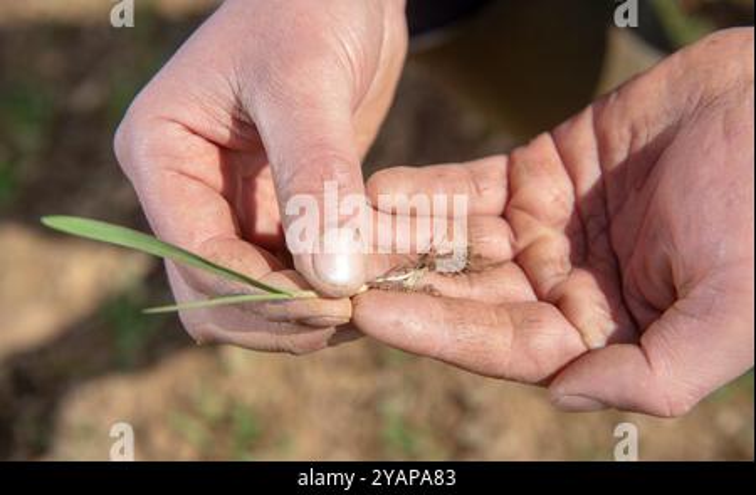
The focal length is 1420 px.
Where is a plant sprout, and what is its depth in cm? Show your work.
Position in the image: (173, 255)
Edge pixels: (42, 218), (315, 296)
Size in the image = √((315 − 42)² + (296 − 218)²) = 284 px
Physical size ≈ 7.5 cm
Distance = focal length × physical size / size in the image = 1420 × 7.5 / 284 = 37.5 cm
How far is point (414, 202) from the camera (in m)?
0.456
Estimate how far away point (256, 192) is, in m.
0.470
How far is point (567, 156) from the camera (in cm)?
48.6
